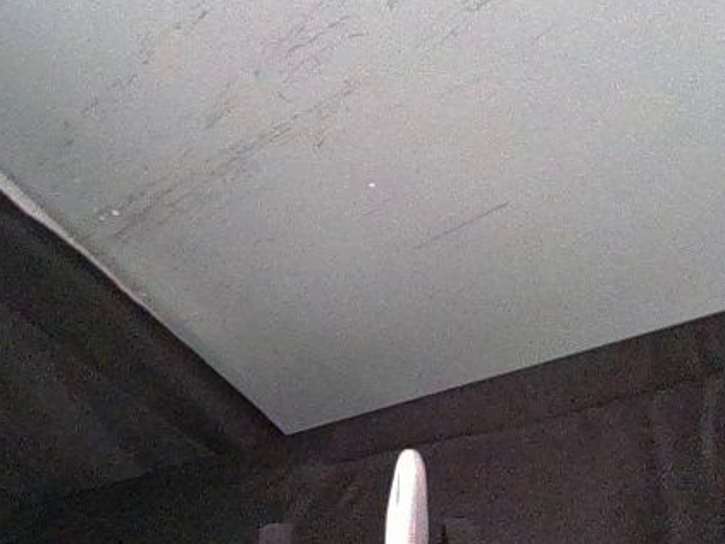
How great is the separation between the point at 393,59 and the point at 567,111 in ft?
0.54

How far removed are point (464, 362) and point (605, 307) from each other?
196 millimetres

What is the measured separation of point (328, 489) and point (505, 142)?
1.250 feet

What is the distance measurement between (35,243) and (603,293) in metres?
0.70

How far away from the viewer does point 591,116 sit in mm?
630

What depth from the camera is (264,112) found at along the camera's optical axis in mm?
712

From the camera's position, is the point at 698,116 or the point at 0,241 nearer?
the point at 698,116

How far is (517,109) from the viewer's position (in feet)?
2.11

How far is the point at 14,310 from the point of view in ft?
2.88

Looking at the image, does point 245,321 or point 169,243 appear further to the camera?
point 245,321

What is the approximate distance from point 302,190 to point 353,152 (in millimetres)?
83

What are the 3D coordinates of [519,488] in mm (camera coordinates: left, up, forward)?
(-82, -113, 356)

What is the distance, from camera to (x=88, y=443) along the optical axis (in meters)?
0.93

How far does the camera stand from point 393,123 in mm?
683

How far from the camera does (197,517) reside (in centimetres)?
53.8

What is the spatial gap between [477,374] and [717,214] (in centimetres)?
35.0

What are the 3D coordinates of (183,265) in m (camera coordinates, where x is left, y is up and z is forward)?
(0.240, 0.008, 0.898)

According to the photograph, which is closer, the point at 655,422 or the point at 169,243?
the point at 655,422

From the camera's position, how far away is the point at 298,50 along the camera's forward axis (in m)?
0.66

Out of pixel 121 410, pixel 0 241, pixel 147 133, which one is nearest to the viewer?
pixel 147 133

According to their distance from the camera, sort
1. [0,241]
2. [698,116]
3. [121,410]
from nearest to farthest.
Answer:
[698,116]
[0,241]
[121,410]

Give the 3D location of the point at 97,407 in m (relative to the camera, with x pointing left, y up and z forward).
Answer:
(0.379, -0.193, 0.938)

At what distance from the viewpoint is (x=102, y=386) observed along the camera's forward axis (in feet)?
3.09
